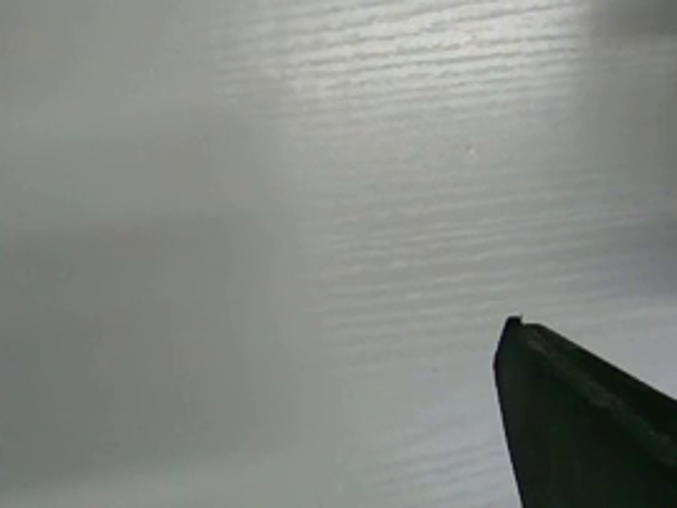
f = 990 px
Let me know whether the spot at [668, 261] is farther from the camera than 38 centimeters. no
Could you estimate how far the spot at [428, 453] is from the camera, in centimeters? 28.4 centimeters
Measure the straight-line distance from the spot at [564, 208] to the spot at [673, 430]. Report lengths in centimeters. 18.1 centimeters
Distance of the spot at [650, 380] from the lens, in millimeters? 292 millimeters
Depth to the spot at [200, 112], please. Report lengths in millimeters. 254 millimeters
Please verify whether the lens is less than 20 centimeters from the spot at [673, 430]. yes
